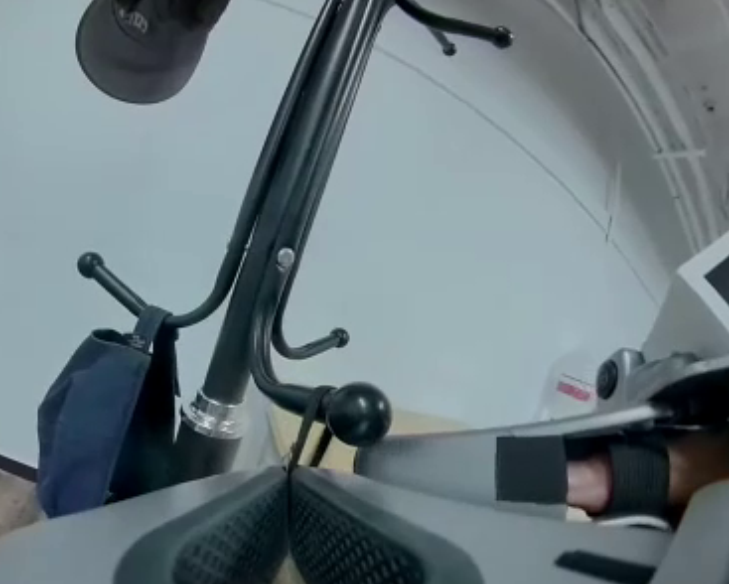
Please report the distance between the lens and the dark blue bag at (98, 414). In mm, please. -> approximately 148 mm
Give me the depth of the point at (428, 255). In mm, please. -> approximately 1283 mm
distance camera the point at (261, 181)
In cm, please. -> approximately 19.7 cm
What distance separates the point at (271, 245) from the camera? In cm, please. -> approximately 18.8 cm
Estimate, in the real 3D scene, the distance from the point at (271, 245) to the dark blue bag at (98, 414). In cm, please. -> approximately 17.7 cm
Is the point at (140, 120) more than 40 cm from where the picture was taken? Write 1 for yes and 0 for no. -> 1
